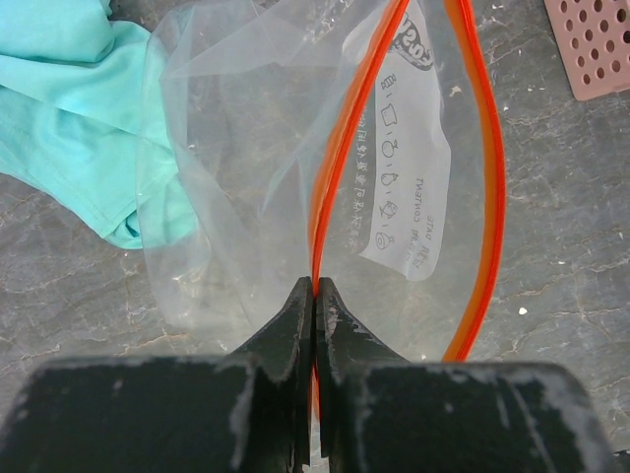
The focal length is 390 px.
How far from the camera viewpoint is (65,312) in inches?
12.76

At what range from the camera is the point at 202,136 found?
31.8 centimetres

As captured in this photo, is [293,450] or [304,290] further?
[304,290]

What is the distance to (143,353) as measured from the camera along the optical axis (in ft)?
1.082

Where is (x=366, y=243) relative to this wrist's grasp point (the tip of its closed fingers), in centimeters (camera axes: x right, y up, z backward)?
(4.1, 1.2, -18.2)

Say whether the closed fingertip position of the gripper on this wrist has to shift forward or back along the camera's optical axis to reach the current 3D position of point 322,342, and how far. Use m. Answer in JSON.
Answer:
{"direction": "back", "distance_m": 0.062}

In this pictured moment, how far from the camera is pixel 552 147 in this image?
0.331 m

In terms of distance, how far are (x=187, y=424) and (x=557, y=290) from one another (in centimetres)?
38.5

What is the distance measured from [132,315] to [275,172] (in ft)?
0.566

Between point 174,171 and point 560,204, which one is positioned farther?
point 560,204

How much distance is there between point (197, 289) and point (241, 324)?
0.159ft

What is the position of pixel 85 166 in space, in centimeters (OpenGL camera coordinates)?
(-18.6, 5.5, -29.9)

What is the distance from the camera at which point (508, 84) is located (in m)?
0.325

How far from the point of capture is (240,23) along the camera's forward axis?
1.029ft

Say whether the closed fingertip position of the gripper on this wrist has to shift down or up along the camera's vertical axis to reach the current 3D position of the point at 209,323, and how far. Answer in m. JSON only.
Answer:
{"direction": "down", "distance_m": 0.056}

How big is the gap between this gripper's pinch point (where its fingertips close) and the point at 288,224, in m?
0.179

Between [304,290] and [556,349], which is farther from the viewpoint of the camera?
[556,349]

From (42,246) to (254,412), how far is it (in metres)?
0.365

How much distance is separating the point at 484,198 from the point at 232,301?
235mm

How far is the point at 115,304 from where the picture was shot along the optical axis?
0.325 metres

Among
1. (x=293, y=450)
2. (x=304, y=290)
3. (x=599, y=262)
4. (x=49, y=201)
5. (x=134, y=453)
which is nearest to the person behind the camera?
(x=134, y=453)

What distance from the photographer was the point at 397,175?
0.331 meters

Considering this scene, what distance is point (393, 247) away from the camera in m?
0.332

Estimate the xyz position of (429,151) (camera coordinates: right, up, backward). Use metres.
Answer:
(0.093, 0.072, -0.329)

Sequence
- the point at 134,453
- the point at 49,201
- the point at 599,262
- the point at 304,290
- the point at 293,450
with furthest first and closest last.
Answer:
the point at 599,262 → the point at 49,201 → the point at 304,290 → the point at 293,450 → the point at 134,453

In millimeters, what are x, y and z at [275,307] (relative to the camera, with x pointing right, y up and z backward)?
(-40, -62, -332)

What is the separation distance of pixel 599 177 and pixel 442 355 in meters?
0.209
